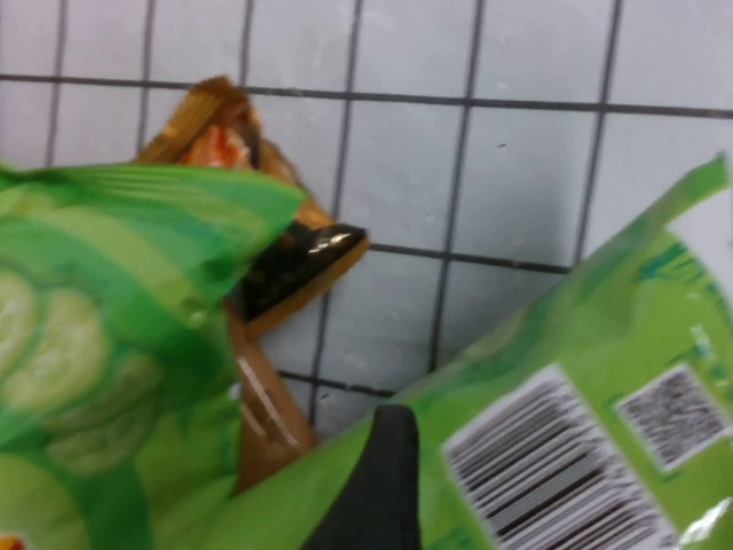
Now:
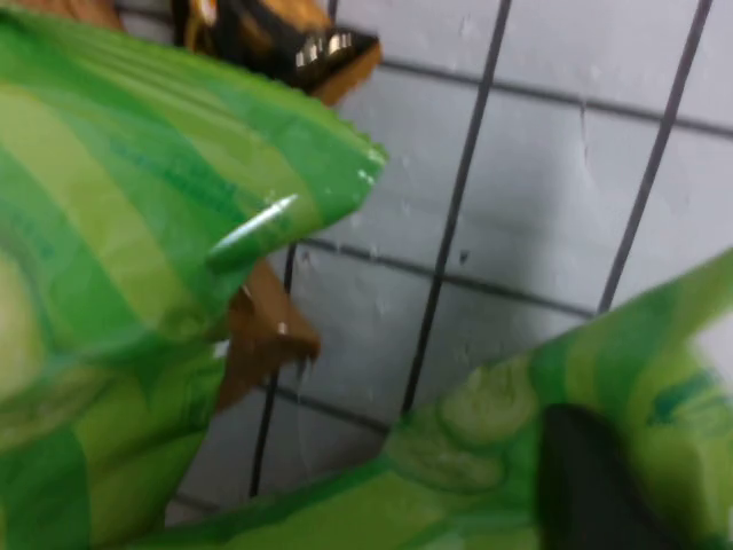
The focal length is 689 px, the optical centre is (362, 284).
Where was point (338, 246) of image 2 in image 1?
[348, 386]
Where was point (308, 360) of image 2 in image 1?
hidden
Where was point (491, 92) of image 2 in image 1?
[452, 261]
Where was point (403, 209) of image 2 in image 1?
[397, 350]
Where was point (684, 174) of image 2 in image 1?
hidden
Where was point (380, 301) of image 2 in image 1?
hidden
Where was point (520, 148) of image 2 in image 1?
[478, 299]
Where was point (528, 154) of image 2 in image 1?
[484, 302]
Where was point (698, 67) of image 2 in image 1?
[593, 233]
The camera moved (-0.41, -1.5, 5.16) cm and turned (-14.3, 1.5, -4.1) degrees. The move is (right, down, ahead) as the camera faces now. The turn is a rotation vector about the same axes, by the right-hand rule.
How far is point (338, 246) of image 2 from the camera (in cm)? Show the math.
Match in image 1: (348, 386)
Lens distortion: small
Without the rotation = (348, 386) rotated by (14.3, -1.5, 4.1) degrees = (329, 211)
Parallax in y = 211 - 246 = -35 px
Pixels from centre = 211 - 284 = -73 px
Depth = (focal length * move down - pixels from centre * move ahead) / parallax = (689 * (-1.5) - (-73) * 5.16) / (-35) = (-1033.5 - (-376.68)) / (-35) = -656.82 / (-35) = 18.8 cm
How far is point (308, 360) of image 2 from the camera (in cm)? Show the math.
Match in image 1: hidden, so can't triangulate
Estimated depth: about 19.2 cm
